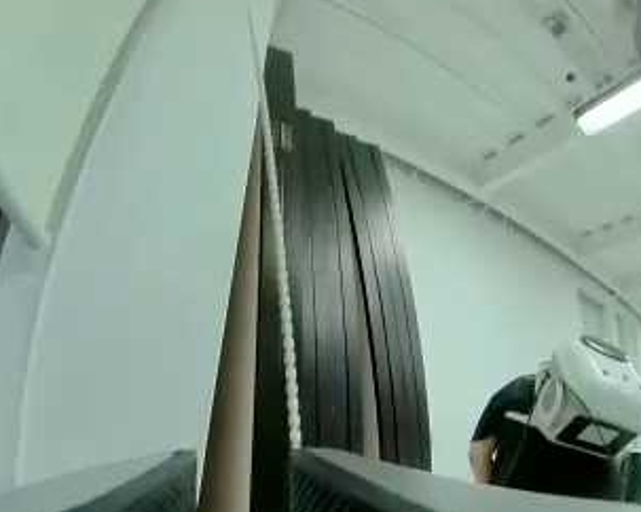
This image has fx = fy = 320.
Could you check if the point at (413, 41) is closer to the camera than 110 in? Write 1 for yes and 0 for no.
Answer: 1
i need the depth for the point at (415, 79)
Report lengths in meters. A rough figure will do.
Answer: Approx. 1.80 m.
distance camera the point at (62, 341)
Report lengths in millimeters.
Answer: Approx. 223 mm.
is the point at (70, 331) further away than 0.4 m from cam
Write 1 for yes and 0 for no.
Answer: 0
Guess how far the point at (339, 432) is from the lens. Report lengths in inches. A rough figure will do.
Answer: Approx. 19 in.
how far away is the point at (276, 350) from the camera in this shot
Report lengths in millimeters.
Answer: Approx. 380 mm.
